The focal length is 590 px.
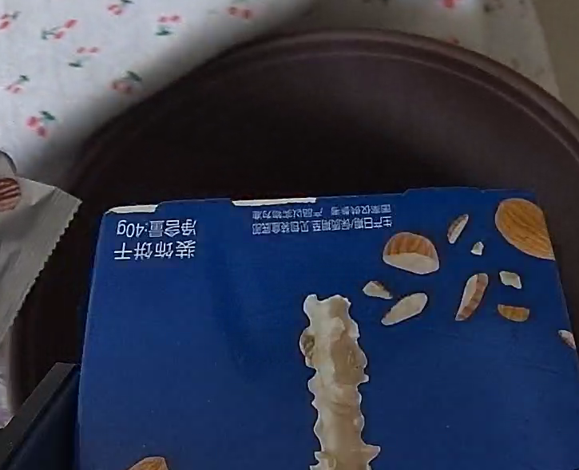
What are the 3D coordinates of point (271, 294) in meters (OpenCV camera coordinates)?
(-0.003, 0.009, 0.087)

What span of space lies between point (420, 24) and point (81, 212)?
18.5cm

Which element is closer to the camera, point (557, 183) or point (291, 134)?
point (557, 183)

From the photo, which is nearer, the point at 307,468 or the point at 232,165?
the point at 307,468

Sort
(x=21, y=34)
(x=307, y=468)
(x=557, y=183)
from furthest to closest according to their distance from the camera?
(x=21, y=34) > (x=557, y=183) > (x=307, y=468)

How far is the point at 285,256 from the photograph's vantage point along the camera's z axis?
9.0 centimetres

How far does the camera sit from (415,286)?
0.086 meters

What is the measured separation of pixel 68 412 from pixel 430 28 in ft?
0.837

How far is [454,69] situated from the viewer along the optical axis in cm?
23.8

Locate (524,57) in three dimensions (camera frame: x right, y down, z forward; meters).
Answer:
(0.143, -0.108, 0.334)

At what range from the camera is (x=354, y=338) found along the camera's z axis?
0.083m

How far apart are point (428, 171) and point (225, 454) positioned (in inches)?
9.85

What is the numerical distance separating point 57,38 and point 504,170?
215 millimetres

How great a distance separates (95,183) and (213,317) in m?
0.187

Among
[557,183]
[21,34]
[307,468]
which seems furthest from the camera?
[21,34]

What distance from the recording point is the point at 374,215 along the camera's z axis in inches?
3.63

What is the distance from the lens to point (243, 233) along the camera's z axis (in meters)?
0.093

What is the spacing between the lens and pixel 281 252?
9.0 cm

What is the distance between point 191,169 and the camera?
287 millimetres

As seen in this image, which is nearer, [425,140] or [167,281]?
[167,281]

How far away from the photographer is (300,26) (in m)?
0.252

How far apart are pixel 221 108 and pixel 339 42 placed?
62 millimetres

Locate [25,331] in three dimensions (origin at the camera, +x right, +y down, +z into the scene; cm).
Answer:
(-10.9, 4.1, 22.8)
